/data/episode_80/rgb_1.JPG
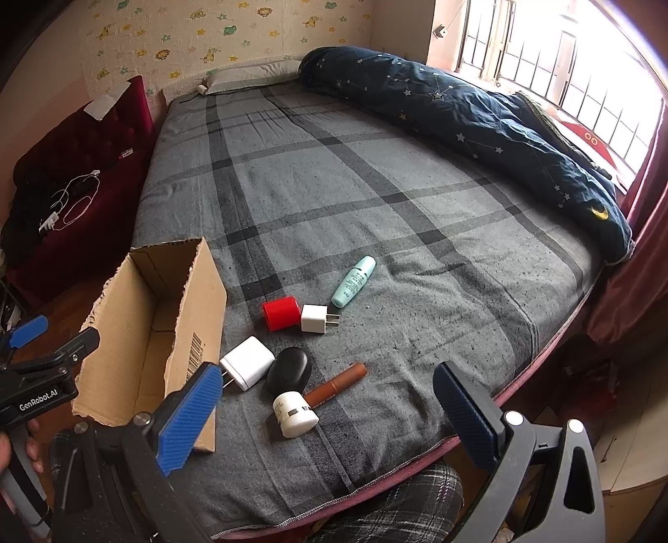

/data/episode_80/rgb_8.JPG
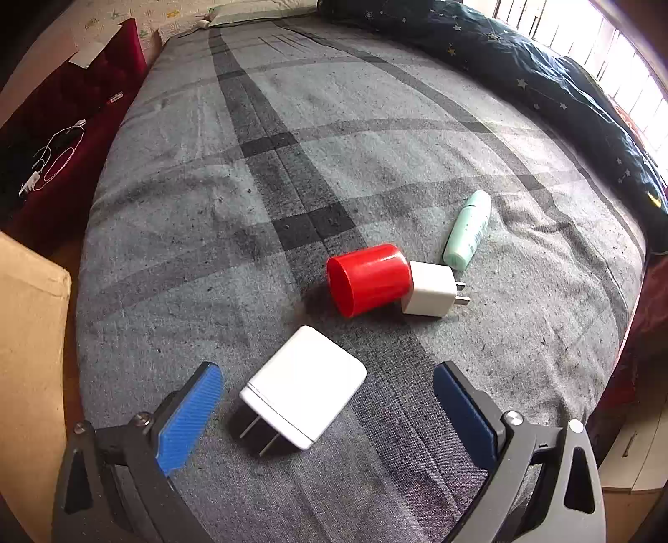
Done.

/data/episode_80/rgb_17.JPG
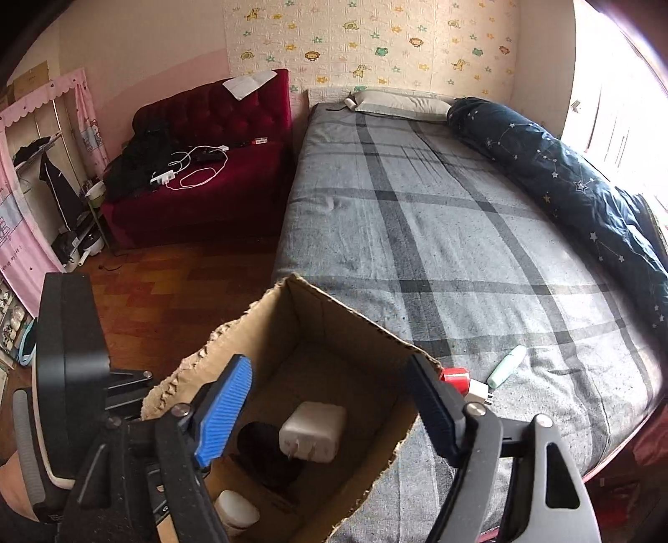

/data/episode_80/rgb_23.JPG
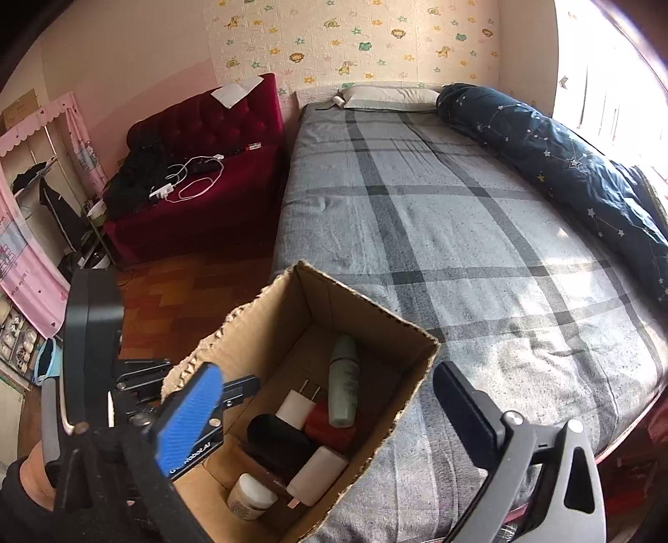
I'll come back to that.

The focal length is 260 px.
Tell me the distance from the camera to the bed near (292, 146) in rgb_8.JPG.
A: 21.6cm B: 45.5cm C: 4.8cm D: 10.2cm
A
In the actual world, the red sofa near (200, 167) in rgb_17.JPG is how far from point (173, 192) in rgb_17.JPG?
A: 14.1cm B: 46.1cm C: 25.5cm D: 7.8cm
C
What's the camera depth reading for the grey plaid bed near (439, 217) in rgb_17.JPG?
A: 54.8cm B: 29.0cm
A
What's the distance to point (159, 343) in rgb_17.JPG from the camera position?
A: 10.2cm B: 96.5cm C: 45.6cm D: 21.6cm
B
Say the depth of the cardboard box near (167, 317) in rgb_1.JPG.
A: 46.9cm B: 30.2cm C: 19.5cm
B
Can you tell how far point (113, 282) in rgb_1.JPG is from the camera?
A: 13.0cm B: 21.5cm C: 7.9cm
B
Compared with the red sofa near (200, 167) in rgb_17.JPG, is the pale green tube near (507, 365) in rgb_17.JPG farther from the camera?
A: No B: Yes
A
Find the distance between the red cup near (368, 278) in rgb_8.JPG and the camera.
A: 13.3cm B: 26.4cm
A
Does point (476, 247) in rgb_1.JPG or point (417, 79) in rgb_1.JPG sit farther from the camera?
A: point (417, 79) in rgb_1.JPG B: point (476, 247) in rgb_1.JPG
A
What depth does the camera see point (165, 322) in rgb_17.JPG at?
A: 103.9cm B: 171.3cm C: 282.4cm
A
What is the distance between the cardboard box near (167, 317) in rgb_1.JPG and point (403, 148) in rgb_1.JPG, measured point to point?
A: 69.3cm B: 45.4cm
A
